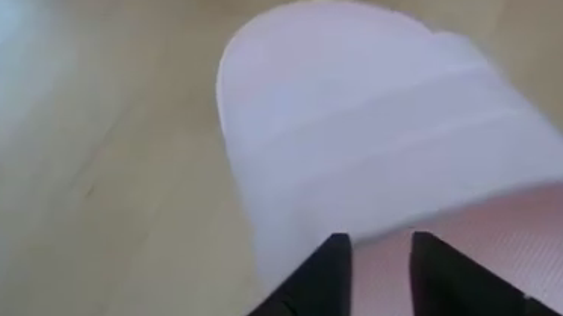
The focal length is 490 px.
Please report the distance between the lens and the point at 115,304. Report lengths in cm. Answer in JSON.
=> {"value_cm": 18.9}
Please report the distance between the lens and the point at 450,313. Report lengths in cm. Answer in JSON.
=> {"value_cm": 7.3}
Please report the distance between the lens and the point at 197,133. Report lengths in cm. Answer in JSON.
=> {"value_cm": 22.3}
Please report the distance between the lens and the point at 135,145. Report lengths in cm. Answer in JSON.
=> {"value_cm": 22.7}
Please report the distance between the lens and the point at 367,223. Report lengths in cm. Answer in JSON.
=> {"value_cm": 13.2}
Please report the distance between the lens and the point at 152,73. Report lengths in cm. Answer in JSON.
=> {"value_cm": 25.0}
